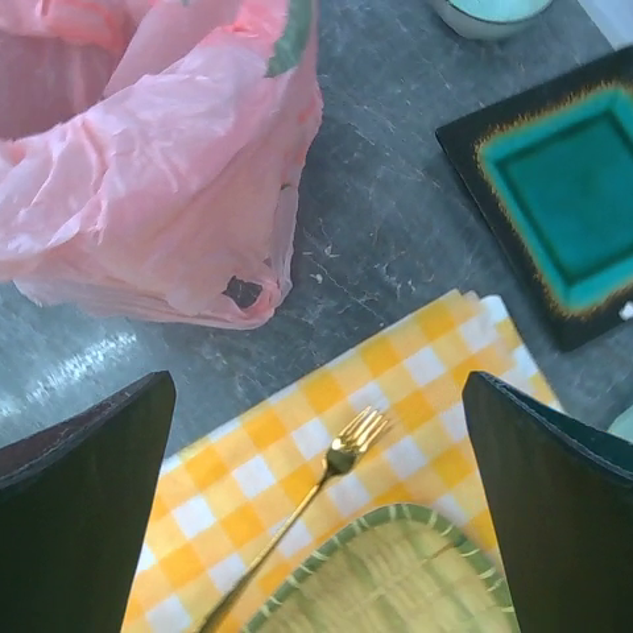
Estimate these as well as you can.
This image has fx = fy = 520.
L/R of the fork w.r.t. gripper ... right
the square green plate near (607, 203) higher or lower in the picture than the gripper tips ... higher
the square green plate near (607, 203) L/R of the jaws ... right
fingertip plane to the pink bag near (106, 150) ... 8.6cm
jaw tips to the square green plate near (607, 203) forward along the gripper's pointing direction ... 27.2cm
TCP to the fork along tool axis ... 11.3cm
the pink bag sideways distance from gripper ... 7.7cm left
